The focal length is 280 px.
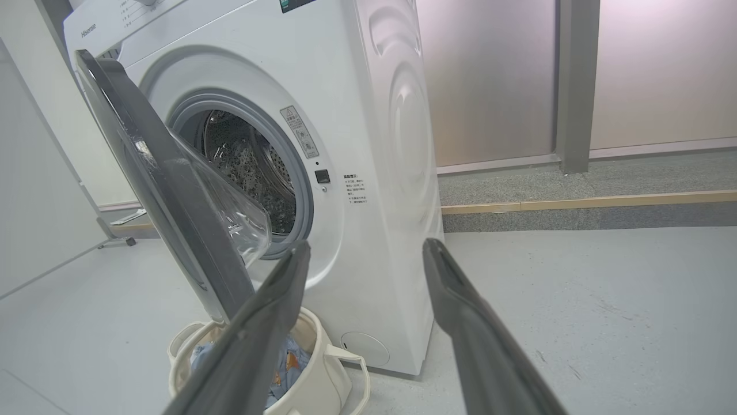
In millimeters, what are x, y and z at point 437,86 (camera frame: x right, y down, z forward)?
(309, -509, 1202)

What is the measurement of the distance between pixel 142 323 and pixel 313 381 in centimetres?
93.8

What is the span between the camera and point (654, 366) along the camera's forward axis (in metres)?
0.517

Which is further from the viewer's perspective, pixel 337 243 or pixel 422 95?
pixel 422 95

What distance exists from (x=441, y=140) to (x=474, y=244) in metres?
0.519

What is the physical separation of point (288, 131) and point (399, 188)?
20.9cm

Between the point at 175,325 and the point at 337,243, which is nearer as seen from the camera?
the point at 337,243

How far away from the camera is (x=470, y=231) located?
1.099 m

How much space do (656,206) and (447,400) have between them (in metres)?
0.921

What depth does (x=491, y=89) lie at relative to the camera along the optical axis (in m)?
1.155

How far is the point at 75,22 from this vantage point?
494 mm

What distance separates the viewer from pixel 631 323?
61.2cm

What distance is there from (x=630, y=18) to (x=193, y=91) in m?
1.356

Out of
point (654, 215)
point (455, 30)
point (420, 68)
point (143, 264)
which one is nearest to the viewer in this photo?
point (420, 68)

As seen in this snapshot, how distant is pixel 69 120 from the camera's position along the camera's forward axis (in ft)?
5.407

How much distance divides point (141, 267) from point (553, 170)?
2.061m

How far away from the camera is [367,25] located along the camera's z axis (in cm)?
40.1

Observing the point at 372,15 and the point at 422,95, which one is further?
the point at 422,95

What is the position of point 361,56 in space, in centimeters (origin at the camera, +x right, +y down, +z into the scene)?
(-0.5, -20.1, 37.9)

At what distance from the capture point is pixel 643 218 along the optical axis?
2.924ft

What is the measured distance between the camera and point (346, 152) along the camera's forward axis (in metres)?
0.411

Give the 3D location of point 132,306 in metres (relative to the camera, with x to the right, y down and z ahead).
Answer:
(-0.965, 0.421, 1.135)

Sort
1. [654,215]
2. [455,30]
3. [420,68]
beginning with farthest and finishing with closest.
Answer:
1. [455,30]
2. [654,215]
3. [420,68]
